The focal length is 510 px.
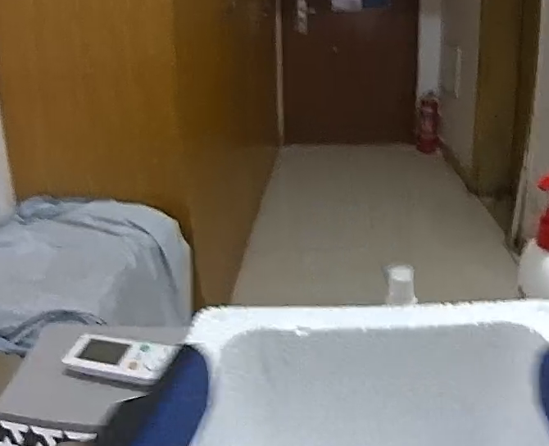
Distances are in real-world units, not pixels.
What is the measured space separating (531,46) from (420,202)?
1.074 meters

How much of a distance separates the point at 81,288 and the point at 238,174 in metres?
1.150

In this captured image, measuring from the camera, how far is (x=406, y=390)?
0.753ft

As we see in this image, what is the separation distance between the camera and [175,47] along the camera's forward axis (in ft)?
4.070

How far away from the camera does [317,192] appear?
2.912m

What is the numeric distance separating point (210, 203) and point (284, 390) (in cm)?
142.9

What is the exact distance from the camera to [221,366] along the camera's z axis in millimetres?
209

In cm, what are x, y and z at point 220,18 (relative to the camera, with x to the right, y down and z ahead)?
(-21.4, -72.5, 170.7)

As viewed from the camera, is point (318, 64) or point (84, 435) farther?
point (318, 64)

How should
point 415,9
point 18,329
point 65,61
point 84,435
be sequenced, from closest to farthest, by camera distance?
point 84,435, point 18,329, point 65,61, point 415,9

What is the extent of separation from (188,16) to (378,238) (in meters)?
1.395

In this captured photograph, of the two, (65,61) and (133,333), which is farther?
(65,61)

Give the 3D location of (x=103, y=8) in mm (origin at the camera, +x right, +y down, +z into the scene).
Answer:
(-471, -549, 1195)

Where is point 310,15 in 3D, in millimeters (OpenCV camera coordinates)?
(218, -1510, 3463)

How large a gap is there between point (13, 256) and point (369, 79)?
9.844 ft

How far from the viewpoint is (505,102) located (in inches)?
96.68

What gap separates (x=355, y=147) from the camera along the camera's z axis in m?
3.729

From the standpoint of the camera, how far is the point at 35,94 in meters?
1.307

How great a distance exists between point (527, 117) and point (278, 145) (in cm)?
198.9

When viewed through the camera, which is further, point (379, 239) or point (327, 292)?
point (379, 239)

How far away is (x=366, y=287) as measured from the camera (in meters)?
1.947

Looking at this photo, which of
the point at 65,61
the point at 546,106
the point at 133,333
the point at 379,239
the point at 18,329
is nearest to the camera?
the point at 133,333

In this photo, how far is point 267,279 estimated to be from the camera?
2049mm
